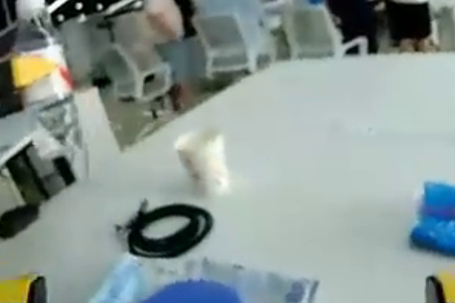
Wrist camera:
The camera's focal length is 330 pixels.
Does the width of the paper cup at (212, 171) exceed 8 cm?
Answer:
no
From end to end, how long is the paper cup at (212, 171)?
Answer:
9.4 cm
